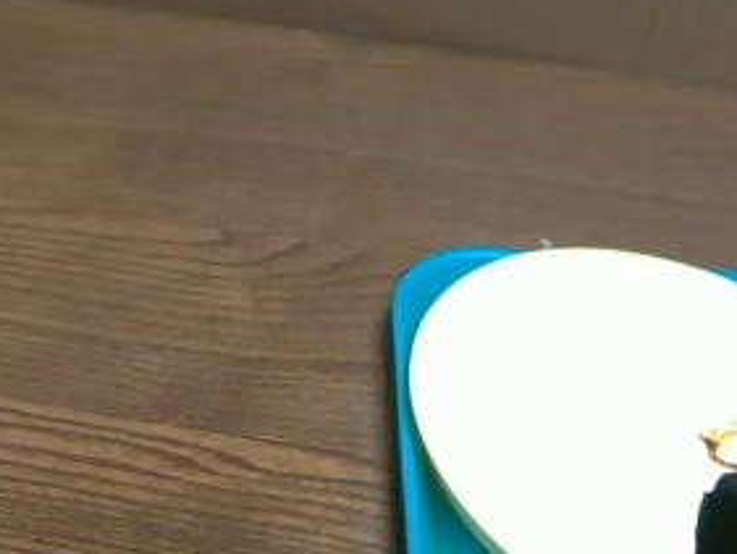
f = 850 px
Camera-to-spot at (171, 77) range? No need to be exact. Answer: The camera is 52 centimetres from the spot at (171, 77).
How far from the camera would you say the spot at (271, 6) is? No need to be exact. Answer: Close to 60 centimetres.
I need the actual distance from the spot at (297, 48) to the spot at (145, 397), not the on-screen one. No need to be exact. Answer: That's roughly 33 centimetres.
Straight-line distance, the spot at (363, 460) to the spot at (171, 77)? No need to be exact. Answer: Estimated: 31 centimetres.
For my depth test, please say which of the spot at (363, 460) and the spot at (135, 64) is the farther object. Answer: The spot at (135, 64) sits farther back.
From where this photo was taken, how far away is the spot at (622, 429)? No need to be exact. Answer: About 33 centimetres.
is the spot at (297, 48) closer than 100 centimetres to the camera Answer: Yep
